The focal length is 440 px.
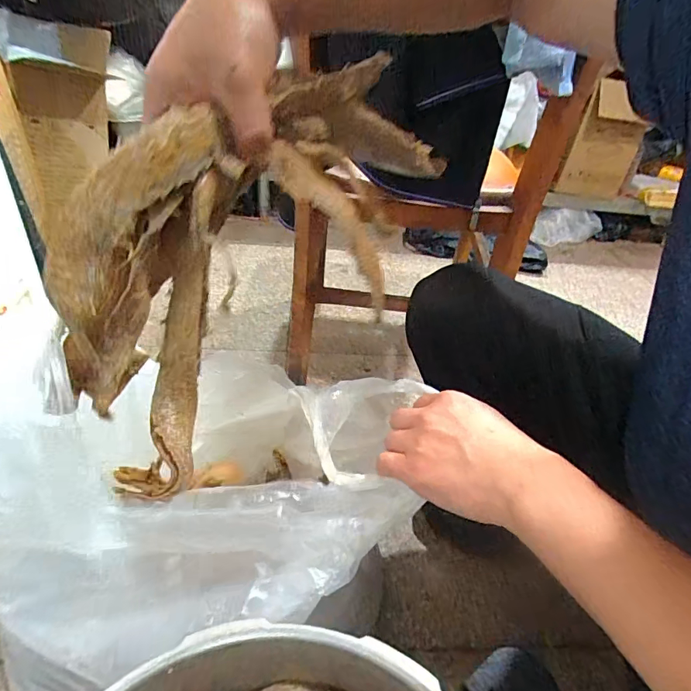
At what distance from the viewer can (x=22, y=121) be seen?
106.0cm

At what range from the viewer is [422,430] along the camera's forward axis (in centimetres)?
31.3

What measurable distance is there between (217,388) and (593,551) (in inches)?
17.45

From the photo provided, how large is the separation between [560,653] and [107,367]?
585mm

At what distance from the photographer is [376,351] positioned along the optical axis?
1.059m

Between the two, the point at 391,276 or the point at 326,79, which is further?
the point at 391,276

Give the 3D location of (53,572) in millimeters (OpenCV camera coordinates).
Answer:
(-270, 209, 409)

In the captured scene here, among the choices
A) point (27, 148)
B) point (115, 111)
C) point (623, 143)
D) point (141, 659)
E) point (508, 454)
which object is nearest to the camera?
point (508, 454)

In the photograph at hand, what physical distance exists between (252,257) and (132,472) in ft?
3.715

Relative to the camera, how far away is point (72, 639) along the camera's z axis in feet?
1.306

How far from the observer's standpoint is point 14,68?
1.010m

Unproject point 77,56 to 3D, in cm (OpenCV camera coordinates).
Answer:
(-77.5, -83.5, 127.8)

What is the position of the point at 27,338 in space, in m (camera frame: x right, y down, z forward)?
(-0.515, -0.012, 0.717)

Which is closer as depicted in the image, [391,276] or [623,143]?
[391,276]

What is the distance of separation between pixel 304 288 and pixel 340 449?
0.339 meters

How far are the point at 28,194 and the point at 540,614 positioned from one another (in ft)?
4.525

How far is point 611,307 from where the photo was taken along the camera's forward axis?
1.386m

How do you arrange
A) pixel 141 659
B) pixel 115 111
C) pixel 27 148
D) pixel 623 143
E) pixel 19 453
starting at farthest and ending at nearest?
pixel 623 143
pixel 115 111
pixel 27 148
pixel 141 659
pixel 19 453

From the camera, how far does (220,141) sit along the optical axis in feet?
0.896

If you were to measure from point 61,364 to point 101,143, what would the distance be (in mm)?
1194

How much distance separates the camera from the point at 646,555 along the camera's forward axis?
225mm

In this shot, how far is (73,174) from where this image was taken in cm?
119.7

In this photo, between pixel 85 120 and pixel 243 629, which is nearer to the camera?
pixel 243 629
